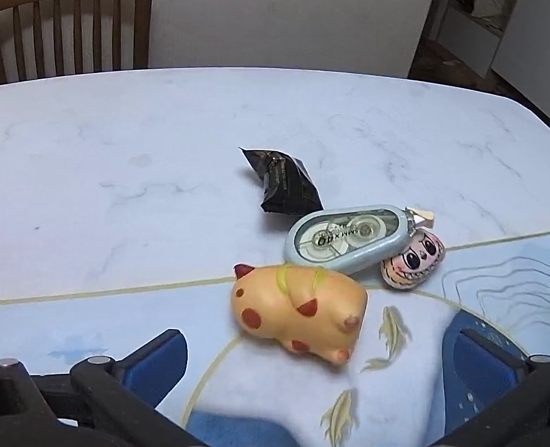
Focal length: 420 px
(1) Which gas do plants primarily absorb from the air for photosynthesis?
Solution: Carbon dioxide.
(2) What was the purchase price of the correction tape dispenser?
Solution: The photo cannot show this.
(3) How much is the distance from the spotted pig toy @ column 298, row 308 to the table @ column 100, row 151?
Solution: 240 mm
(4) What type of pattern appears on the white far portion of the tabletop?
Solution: Grey marble-like veining.
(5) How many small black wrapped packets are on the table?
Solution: One packet.
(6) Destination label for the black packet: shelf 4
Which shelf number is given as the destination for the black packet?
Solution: The black packet is to go to shelf 4.
